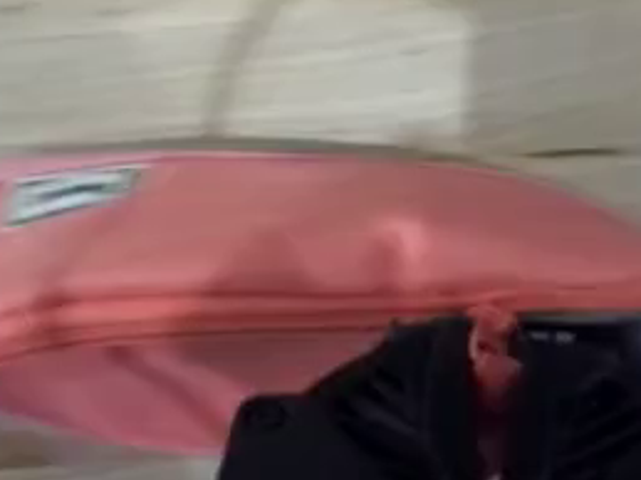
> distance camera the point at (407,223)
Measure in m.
0.223 m
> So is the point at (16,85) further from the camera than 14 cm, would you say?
yes
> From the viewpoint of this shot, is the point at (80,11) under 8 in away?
no
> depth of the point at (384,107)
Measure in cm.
28.2 cm
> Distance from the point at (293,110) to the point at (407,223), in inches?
3.1 in
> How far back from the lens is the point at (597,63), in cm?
26.9 cm
